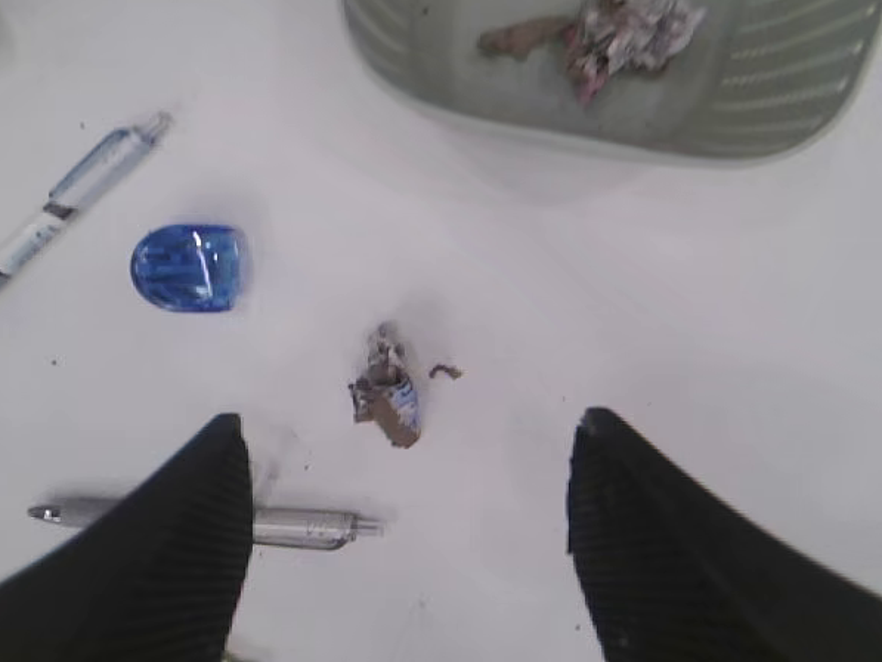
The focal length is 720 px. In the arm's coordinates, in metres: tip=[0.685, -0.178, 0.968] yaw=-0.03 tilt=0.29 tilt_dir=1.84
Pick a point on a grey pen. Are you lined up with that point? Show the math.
Grey pen: at (121, 151)
Going straight down, the gripper lands at: (434, 276)
Error right in the picture: about -0.128 m
Error up in the picture: about 0.050 m
Picture right, in the arm's axes = (cos(yaw), sin(yaw)) = (cos(-0.03), sin(-0.03)) = (1.000, -0.030)
Picture up, in the arm's axes = (-sin(yaw), cos(yaw)) = (0.030, 1.000)
Move = error right * picture right + error up * picture up = -0.128 * (1.000, -0.030) + 0.050 * (0.030, 1.000) = (-0.127, 0.054) m
New position = tip + move = (0.685, -0.178) + (-0.127, 0.054) = (0.558, -0.124) m
Distance to move = sqrt((-0.127)^2 + 0.054^2) = 0.138 m
Lined up (within 0.02 m)? 0.138 >= 0.02, so no
